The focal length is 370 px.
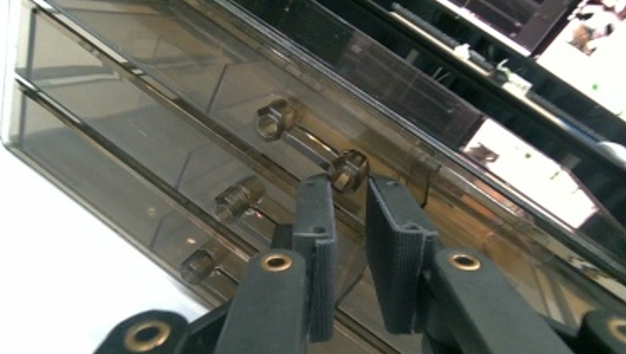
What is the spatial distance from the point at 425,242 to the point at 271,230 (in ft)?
0.21

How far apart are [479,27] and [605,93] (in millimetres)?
524

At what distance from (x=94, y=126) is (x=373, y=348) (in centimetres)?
13.0

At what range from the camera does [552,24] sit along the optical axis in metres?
1.31

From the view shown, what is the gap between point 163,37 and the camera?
0.12m

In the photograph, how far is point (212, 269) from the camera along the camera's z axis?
0.14 meters

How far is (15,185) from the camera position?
14.6cm

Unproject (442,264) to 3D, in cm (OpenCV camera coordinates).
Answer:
(2.4, 1.6, 6.6)

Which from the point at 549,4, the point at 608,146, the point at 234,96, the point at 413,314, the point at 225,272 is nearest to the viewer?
the point at 413,314

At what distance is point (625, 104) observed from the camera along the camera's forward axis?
1337mm

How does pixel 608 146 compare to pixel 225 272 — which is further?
pixel 608 146

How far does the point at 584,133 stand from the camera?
1.25 m

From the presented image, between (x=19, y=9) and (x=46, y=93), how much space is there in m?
0.03

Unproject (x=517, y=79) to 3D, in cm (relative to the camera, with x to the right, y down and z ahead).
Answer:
(66.7, -31.7, 117.8)

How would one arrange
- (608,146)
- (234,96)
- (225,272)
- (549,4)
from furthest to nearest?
(549,4)
(608,146)
(225,272)
(234,96)

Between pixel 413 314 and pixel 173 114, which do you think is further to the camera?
pixel 173 114

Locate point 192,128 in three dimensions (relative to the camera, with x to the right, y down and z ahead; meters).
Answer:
(-0.040, -0.016, 0.122)

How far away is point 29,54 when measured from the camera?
135 millimetres

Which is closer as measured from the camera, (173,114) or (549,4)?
(173,114)

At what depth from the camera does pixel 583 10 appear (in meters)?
1.27

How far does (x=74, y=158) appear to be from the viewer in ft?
0.48

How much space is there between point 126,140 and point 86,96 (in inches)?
0.84
